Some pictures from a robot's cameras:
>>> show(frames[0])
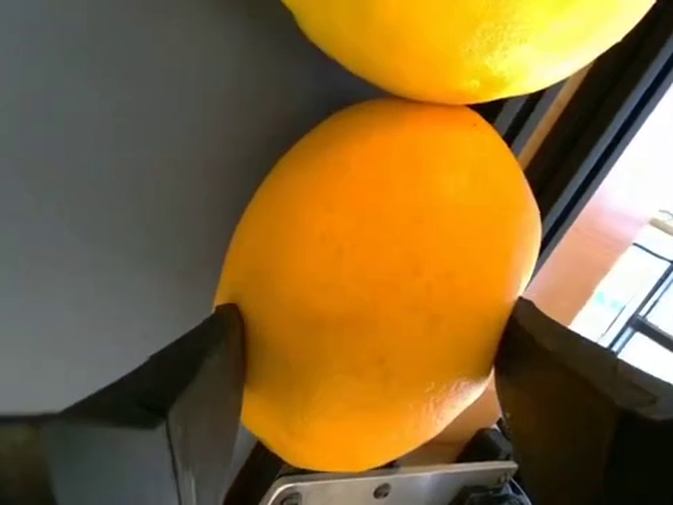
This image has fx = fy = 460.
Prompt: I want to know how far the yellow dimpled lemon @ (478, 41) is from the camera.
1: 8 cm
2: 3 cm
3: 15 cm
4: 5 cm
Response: 1

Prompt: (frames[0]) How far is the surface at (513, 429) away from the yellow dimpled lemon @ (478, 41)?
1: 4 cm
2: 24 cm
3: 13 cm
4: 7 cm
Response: 4

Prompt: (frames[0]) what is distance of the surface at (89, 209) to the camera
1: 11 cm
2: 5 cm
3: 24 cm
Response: 1

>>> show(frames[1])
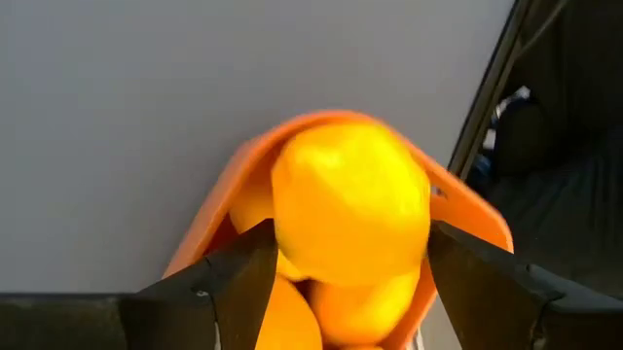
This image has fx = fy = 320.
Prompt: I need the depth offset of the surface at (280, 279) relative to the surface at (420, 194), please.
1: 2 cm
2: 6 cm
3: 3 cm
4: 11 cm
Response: 2

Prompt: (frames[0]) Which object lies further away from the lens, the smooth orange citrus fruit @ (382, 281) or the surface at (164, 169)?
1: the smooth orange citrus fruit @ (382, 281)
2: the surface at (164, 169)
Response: 2

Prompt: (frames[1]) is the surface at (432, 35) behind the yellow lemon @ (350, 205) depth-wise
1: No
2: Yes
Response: 2

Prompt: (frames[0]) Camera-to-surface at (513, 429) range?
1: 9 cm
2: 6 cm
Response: 1

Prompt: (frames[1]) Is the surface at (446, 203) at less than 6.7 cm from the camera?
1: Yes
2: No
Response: 2

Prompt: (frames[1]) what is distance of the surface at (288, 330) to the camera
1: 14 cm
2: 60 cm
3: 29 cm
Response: 1

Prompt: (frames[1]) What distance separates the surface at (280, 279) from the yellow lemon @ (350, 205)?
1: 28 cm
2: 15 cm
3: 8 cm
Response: 3

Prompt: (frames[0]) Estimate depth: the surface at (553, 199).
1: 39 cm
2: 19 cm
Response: 2

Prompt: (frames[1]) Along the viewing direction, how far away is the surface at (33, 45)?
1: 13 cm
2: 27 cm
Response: 1

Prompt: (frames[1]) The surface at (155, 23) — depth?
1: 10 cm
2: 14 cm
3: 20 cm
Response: 2

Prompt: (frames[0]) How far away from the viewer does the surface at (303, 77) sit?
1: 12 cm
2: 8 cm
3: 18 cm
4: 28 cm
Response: 1

